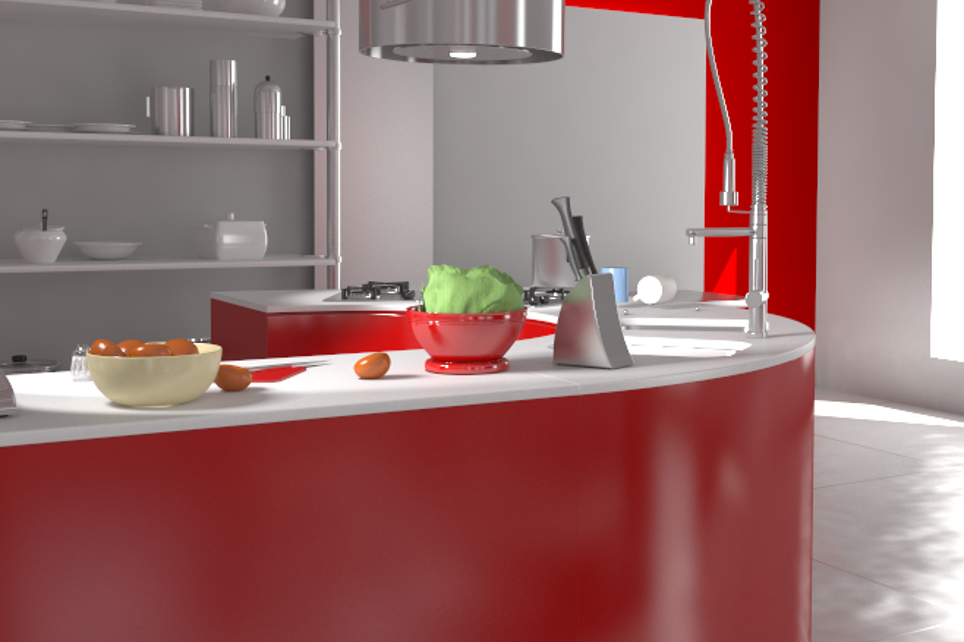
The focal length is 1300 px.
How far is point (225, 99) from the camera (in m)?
5.426
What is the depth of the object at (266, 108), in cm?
553.6
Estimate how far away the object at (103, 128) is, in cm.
520.3
